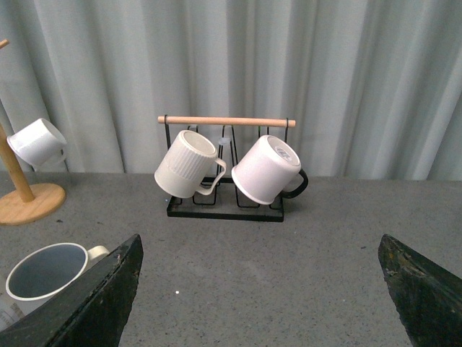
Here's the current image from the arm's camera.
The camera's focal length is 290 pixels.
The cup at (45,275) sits 364 millimetres from the gripper's fingertips.
